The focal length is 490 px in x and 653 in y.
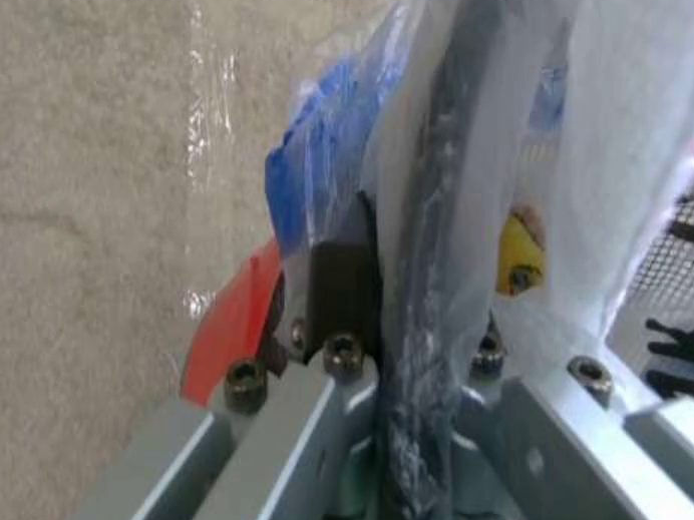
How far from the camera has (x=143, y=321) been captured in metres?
0.380

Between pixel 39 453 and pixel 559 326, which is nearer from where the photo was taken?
pixel 559 326

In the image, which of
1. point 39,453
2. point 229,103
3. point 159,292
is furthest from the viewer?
point 229,103

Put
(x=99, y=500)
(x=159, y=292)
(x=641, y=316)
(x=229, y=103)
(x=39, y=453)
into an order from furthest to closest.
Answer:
(x=229, y=103) → (x=159, y=292) → (x=39, y=453) → (x=641, y=316) → (x=99, y=500)

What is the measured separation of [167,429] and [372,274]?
0.045 m

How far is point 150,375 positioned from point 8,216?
0.131m

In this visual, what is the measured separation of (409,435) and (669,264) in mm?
186

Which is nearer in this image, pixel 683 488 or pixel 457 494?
pixel 683 488

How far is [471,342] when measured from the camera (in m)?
0.095

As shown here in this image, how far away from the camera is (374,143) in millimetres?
118

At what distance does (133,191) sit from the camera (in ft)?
1.292

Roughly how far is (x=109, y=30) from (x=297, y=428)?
1.355ft

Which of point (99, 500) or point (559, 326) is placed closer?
point (99, 500)

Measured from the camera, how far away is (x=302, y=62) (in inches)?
20.40

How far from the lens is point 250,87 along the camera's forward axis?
1.559 ft

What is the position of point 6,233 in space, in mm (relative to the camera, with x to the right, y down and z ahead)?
(-238, -14, 336)

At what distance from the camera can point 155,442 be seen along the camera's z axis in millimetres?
77

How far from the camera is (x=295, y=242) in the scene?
124 millimetres

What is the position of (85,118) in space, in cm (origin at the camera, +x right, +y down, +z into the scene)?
(-20.7, -8.4, 38.1)

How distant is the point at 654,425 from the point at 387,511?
45 mm

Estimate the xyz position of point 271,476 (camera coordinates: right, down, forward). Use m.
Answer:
(-0.010, 0.023, 0.069)

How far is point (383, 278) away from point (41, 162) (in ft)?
1.158

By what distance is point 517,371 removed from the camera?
96 mm
